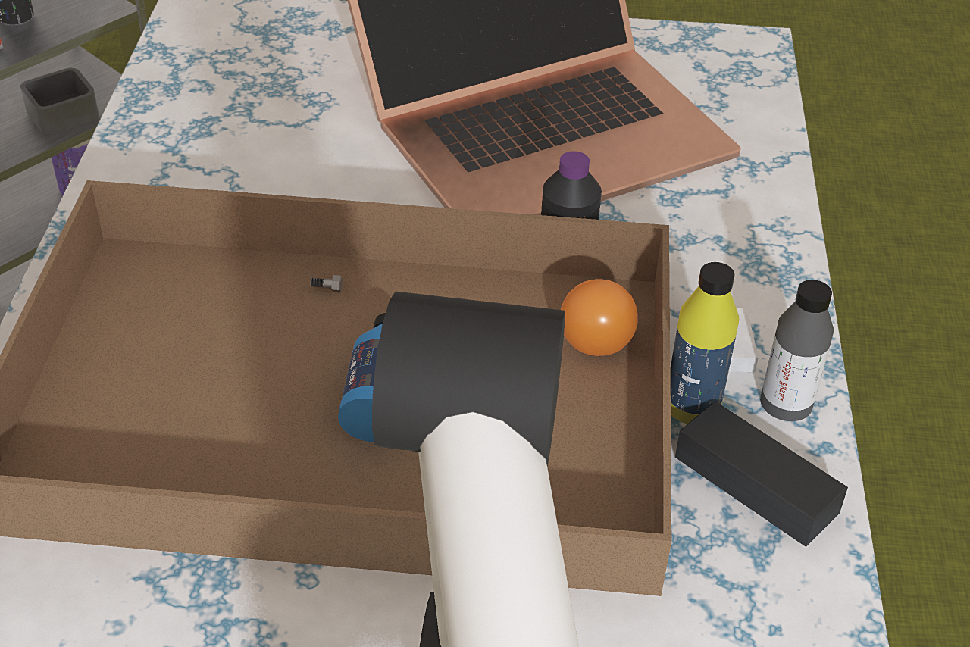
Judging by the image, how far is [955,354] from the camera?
2350 millimetres

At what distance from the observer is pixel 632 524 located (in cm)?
119.7

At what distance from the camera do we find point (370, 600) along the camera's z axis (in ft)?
3.73

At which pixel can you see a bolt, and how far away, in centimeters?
(328,282), 139.9 centimeters

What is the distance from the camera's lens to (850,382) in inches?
90.33

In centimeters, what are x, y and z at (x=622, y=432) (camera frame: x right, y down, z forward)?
(12.8, 10.2, 127.4)

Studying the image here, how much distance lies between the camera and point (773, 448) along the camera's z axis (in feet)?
3.99

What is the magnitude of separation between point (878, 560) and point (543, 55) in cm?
91.7

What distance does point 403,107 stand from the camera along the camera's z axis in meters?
1.62

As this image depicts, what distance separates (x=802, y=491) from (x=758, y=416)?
0.427 ft

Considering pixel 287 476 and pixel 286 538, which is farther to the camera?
pixel 287 476

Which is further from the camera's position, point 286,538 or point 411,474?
point 411,474

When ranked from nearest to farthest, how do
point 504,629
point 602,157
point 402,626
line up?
point 504,629
point 402,626
point 602,157

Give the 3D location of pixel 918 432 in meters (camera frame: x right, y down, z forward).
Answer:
(0.701, 0.177, 2.215)

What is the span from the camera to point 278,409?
128.5cm

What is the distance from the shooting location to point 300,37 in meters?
1.76

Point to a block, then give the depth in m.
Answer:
[761, 473], 1.196 m

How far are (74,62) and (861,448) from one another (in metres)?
1.45

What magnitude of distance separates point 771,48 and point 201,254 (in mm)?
795
